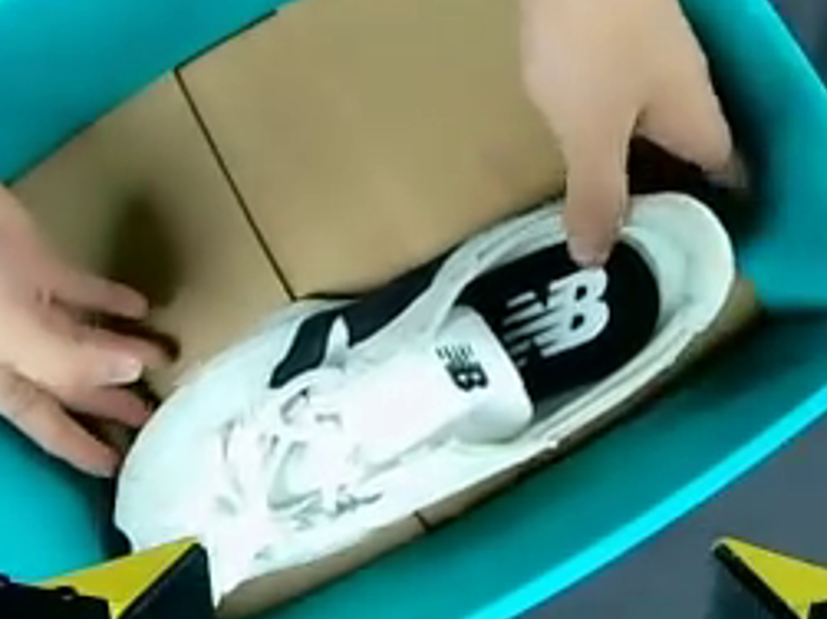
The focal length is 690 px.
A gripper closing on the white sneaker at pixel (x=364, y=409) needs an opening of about 8.5 cm.
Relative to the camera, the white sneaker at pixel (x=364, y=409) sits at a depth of 25.3 cm.
